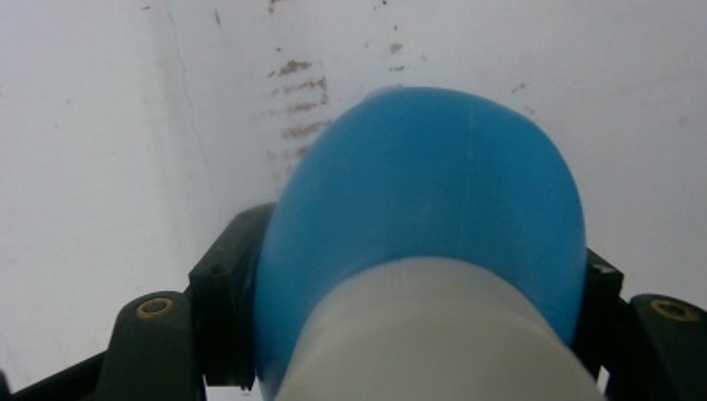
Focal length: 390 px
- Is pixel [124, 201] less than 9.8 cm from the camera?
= No.
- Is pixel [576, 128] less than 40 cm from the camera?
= Yes.
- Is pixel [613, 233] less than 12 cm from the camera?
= No.
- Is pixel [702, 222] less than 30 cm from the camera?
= Yes.
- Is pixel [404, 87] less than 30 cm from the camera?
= Yes.
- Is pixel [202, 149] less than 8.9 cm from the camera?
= No.
